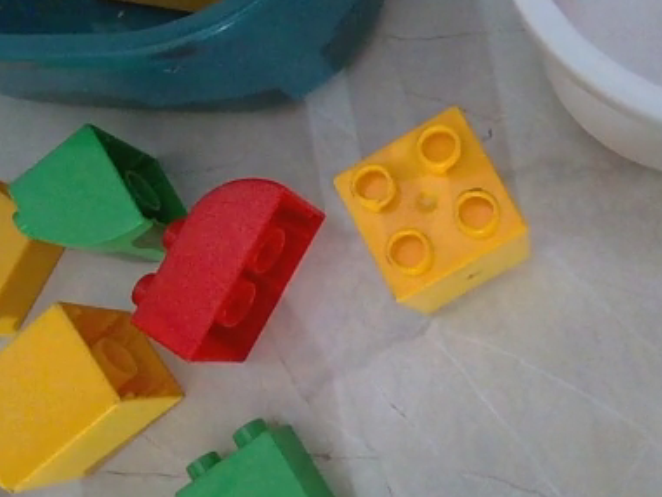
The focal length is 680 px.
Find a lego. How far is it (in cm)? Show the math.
Location: (431, 209)
Edges: (371, 252), (498, 178)
Size in the image = √((498 - 371)² + (252 - 178)²) = 147 px
Real size ≈ 3.1 cm
Depth = focal length × real size / size in the image = 680 × 3.1 / 147 = 14.3 cm
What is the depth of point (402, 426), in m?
0.18
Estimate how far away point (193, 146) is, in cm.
20.1
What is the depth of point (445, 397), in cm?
17.8
